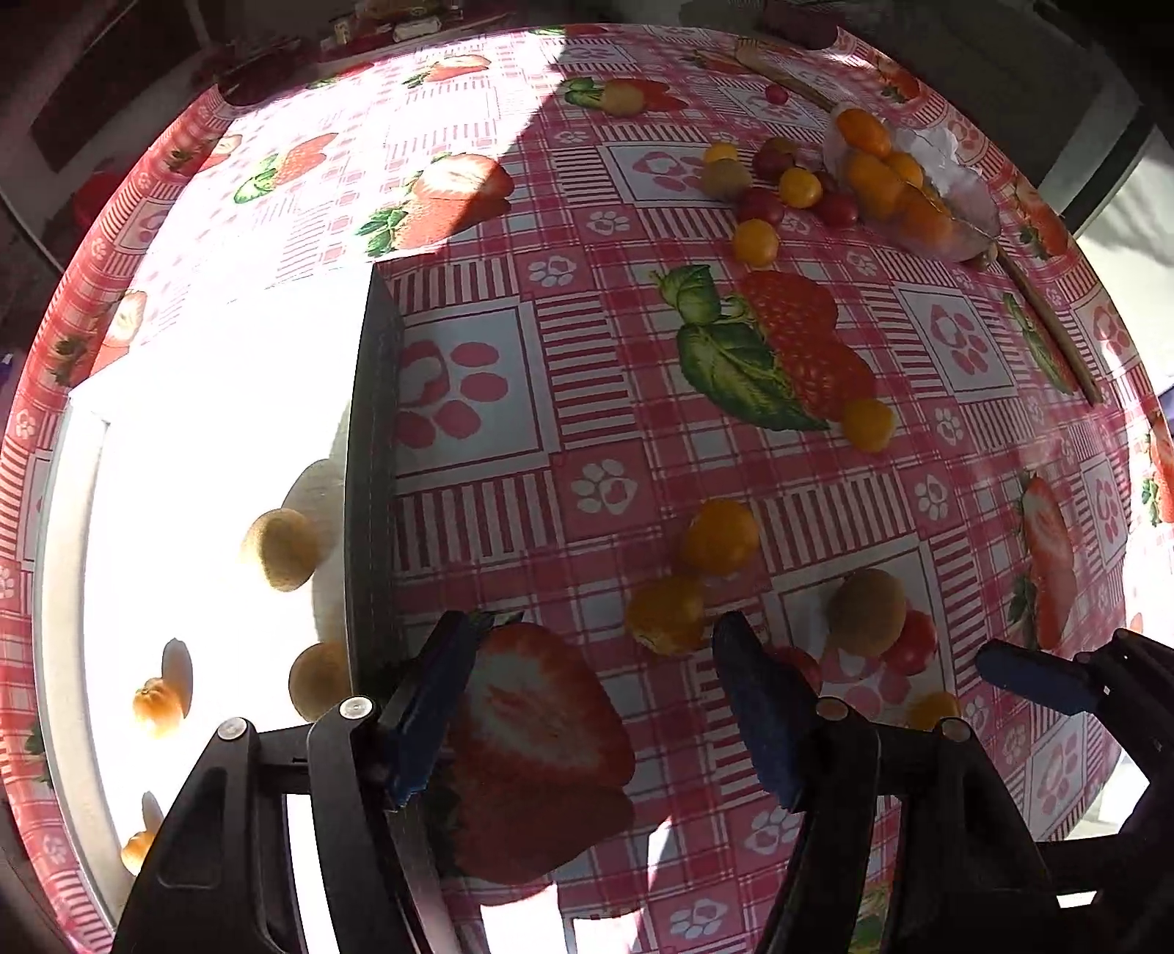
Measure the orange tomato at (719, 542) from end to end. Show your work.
Physical size ≈ 2.2 cm
Endpoints: (702, 573), (743, 503)
Size in pixels = √((743 − 702)² + (573 − 503)²) = 81 px
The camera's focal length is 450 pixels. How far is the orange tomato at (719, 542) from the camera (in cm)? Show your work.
Distance from the camera = focal length × physical size ÷ size in pixels = 450 × 2.2 ÷ 81 = 12.2 cm
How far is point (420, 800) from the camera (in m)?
0.103
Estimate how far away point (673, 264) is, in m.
0.165
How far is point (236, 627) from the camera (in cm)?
11.4
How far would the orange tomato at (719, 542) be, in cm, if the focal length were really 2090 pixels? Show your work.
Distance from the camera = focal length × physical size ÷ size in pixels = 2090 × 2.2 ÷ 81 = 56.8 cm
